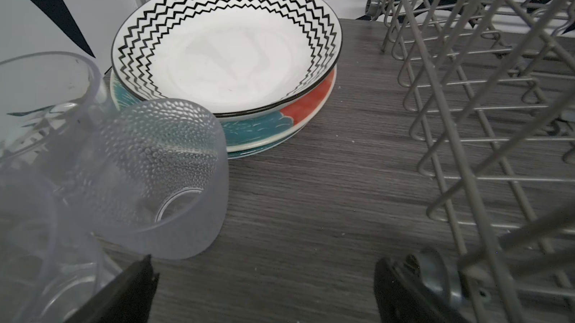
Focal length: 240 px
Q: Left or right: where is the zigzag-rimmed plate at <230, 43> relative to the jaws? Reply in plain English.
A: To reach the zigzag-rimmed plate at <230, 43>, the hand has to go left.
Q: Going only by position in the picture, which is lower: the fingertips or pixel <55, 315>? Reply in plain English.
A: In the picture, pixel <55, 315> appears lower than the fingertips.
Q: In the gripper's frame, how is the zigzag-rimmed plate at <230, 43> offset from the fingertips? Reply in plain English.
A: In gripper coordinates, the offset from the fingertips to the zigzag-rimmed plate at <230, 43> is 3.2 cm to the left, 5.6 cm up and 22.2 cm forward.
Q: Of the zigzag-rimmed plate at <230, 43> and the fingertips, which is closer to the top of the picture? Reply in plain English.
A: The zigzag-rimmed plate at <230, 43> is closer to the top edge than the fingertips.
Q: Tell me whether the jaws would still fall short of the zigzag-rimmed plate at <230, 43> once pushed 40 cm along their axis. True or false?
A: False
